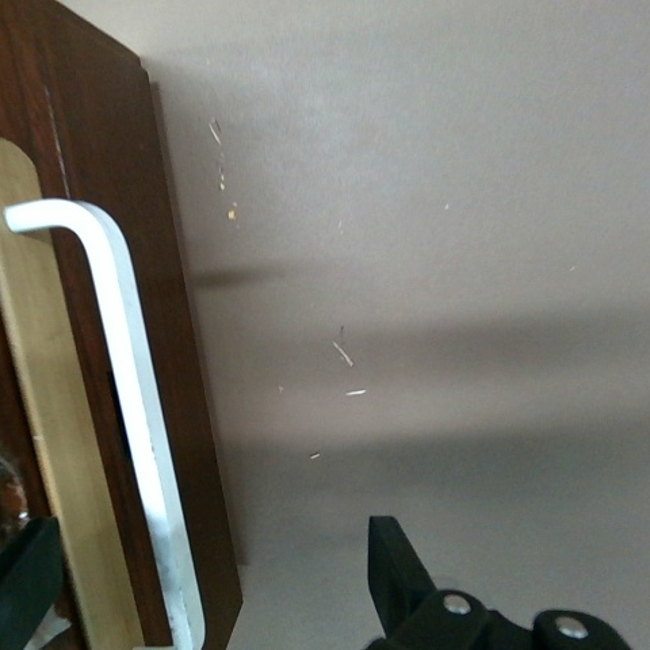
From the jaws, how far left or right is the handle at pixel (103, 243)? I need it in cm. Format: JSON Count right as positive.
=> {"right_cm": -3.1}
